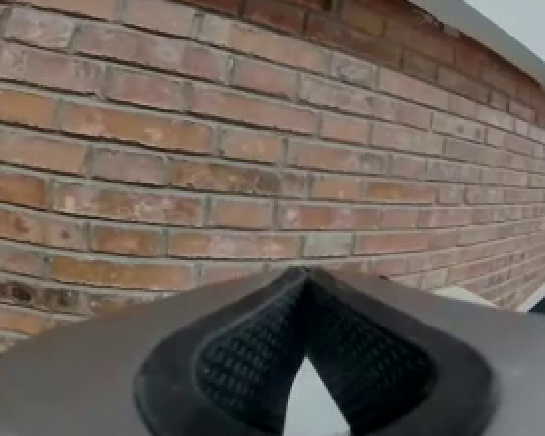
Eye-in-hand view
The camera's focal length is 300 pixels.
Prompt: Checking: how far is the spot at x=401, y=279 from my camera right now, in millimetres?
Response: 722

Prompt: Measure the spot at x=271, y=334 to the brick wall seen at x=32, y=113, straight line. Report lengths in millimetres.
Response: 480

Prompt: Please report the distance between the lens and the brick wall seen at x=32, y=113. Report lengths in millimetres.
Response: 369

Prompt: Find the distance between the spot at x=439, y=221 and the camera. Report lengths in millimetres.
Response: 718

